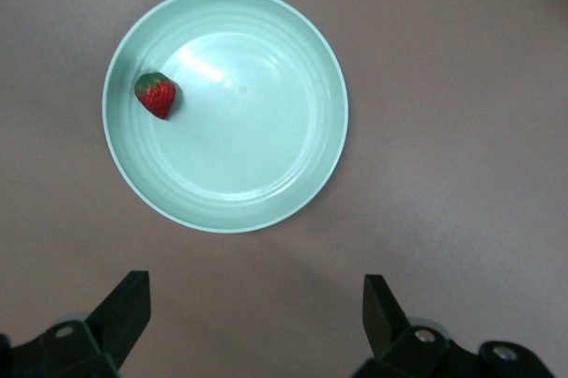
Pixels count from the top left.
Compute the x-y correction (gripper frame, no approach) needed to point the gripper at the plate located at (249,143).
Left 1.7 cm and up 6.0 cm.

Compute the distance along the gripper's forward axis from the finger tips to the plate located at (249,143).
16.2 cm.

